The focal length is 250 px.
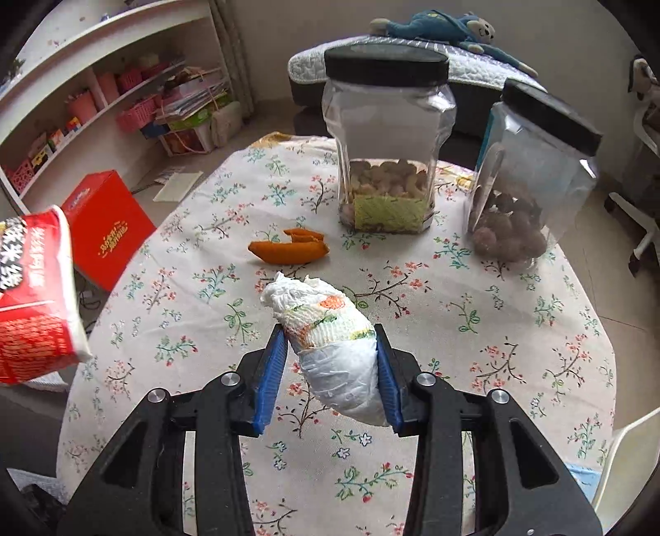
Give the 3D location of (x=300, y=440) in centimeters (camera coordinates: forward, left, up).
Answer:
(15.0, 2.1, -12.1)

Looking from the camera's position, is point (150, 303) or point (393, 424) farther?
point (150, 303)

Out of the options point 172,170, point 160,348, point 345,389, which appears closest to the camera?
point 345,389

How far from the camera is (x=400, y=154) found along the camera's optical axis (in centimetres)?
16.9

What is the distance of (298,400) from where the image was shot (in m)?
0.167

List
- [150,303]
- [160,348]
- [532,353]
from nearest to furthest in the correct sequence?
[532,353] → [160,348] → [150,303]

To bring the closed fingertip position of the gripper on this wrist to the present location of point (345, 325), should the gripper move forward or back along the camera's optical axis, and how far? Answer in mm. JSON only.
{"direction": "back", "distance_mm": 25}

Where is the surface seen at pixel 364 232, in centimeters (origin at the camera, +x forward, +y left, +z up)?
(24.4, -3.3, 3.6)

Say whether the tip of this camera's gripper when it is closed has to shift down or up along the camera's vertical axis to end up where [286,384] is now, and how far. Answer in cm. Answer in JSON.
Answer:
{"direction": "down", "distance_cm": 4.8}

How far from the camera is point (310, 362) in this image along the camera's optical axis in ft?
0.331

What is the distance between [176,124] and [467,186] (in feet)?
3.512

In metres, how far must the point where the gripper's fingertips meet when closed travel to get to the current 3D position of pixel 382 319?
0.077

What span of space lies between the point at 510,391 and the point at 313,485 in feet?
0.531

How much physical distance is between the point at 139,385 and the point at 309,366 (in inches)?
8.00

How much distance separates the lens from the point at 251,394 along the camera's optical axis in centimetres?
7.2

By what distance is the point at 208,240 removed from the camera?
26.1cm

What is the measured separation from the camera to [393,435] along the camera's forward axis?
0.145m

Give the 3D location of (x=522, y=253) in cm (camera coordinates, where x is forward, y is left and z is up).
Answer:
(19.1, -18.2, 1.5)

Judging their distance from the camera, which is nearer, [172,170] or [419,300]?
[419,300]

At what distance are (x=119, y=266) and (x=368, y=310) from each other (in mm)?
709

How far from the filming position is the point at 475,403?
67 mm

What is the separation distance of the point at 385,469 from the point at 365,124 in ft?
0.778

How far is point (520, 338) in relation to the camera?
0.166m

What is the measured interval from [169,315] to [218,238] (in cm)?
9.9

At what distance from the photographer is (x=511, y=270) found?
0.654ft

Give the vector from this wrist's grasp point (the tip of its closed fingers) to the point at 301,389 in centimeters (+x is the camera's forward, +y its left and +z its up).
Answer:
(4.1, 2.2, -5.0)

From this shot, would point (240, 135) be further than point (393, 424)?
Yes
